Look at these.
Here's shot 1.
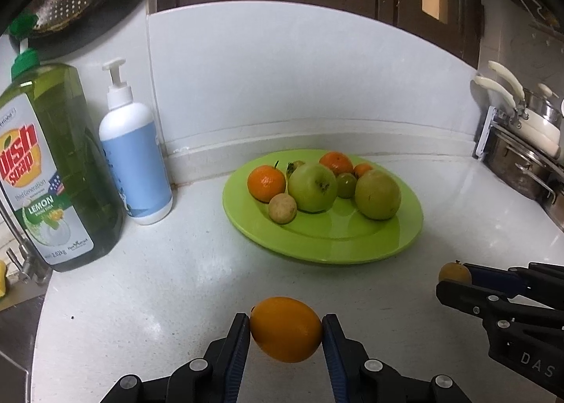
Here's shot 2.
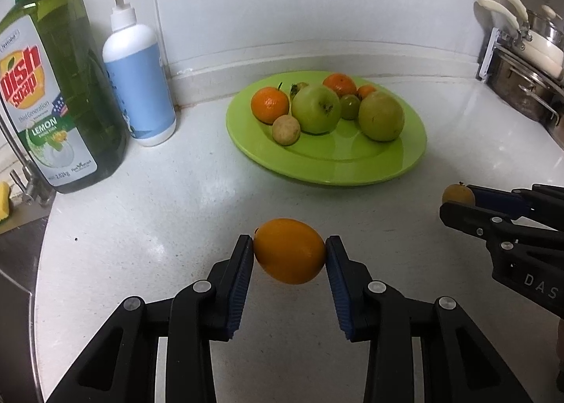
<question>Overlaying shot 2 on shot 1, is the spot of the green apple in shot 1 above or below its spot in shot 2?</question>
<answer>Below.</answer>
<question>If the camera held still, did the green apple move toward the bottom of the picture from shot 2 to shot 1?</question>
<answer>Yes.</answer>
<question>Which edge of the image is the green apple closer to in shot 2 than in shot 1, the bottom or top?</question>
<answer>Top.</answer>
